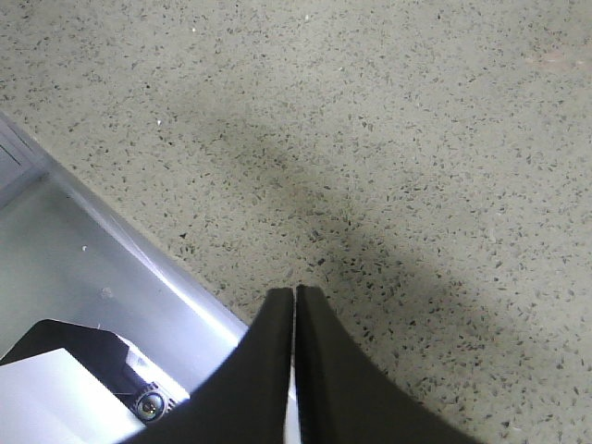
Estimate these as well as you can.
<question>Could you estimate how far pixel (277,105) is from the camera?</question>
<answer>About 0.251 metres.</answer>
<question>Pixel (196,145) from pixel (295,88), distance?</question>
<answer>About 0.065 metres.</answer>
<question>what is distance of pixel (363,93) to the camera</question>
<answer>About 0.255 metres.</answer>
